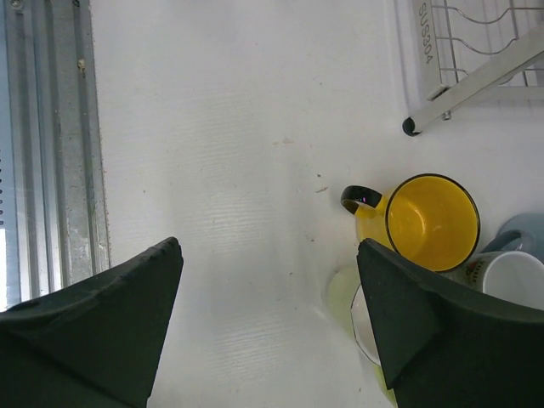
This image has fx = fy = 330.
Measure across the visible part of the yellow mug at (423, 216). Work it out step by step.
Actual span ≈ 12.1 cm
Endpoints: (350, 186), (478, 240)
Span in pixels = √((478 − 350)² + (240 − 186)²) = 139 px
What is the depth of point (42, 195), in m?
0.346
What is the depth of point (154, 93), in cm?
36.9
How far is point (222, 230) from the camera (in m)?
0.355
